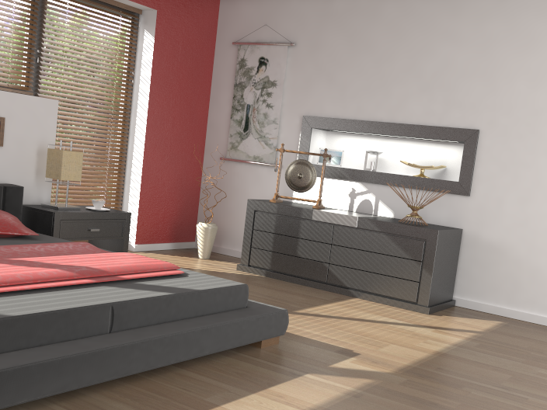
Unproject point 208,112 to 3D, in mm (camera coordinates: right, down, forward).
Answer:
(-624, -888, 6757)

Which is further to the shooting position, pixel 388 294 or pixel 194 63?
pixel 194 63

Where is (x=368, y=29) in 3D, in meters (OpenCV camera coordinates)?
(0.79, -1.46, 5.78)

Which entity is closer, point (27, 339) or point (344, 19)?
point (27, 339)

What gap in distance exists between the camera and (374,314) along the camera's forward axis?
464cm

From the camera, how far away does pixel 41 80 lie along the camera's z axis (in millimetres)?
5439

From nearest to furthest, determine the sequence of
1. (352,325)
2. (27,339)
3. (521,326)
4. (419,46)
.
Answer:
(27,339), (352,325), (521,326), (419,46)

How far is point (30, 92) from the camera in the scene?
5.39 m

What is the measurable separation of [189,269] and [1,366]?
10.9ft

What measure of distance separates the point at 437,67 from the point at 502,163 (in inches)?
36.6

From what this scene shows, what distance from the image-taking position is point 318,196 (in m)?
5.69

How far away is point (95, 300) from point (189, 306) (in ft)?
1.65

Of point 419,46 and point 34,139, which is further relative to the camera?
point 419,46

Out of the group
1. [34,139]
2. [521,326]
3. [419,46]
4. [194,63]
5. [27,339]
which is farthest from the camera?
[194,63]

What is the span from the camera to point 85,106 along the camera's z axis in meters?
5.80

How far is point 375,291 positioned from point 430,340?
105 cm

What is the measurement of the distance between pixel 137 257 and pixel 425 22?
3.15 metres

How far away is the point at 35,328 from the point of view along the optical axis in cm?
251

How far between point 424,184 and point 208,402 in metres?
3.29

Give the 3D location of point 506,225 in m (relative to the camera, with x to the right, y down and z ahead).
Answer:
(1.74, 0.15, 5.09)

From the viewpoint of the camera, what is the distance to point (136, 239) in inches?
244

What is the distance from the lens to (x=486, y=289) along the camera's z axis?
17.0 feet

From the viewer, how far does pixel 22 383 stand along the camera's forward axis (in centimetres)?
231
